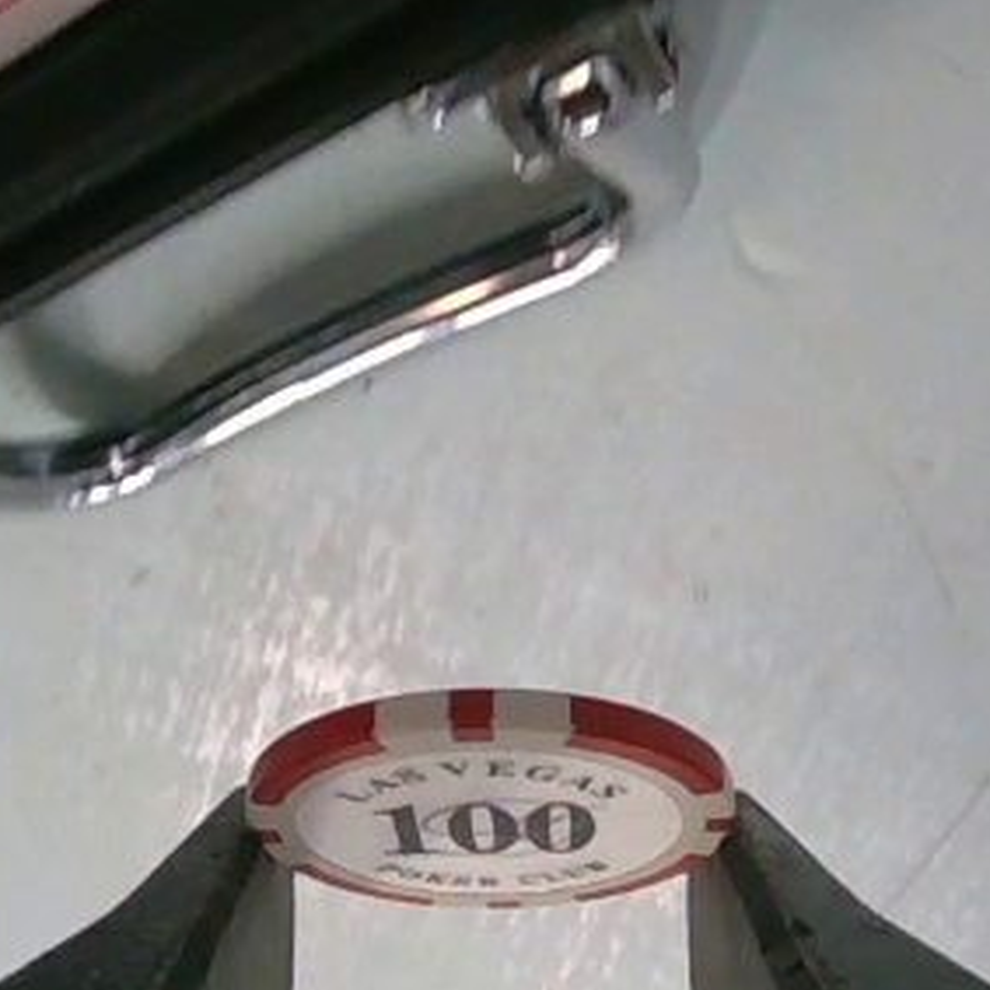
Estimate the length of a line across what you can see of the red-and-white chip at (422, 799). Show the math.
True size ≈ 3.9 cm
Endpoints: (250, 799), (732, 799)
Apparent size = 732 - 250 = 482 px
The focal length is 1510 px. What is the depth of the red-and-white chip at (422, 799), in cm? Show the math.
Distance from the camera = focal length × true size / apparent size = 1510 × 3.9 / 482 = 12.2 cm
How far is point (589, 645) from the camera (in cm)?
23.2
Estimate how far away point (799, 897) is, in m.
0.107
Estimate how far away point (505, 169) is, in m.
0.185
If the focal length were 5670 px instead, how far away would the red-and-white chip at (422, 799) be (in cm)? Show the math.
Distance from the camera = focal length × true size / apparent size = 5670 × 3.9 / 482 = 45.9 cm
